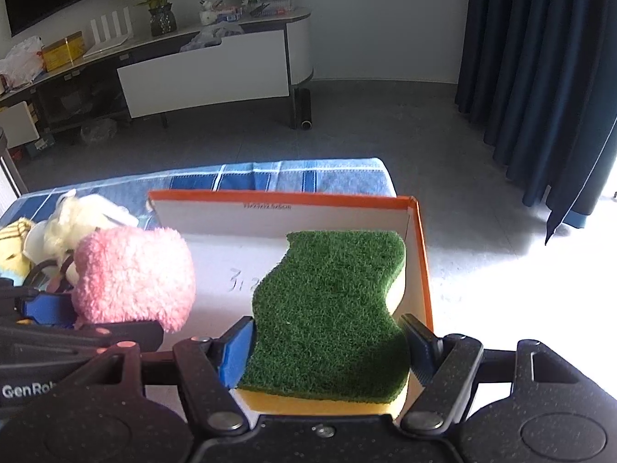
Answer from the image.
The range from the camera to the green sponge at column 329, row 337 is 11.9 cm.
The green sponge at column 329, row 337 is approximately 5.2 cm in width.
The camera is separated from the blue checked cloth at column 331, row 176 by 36.3 cm.
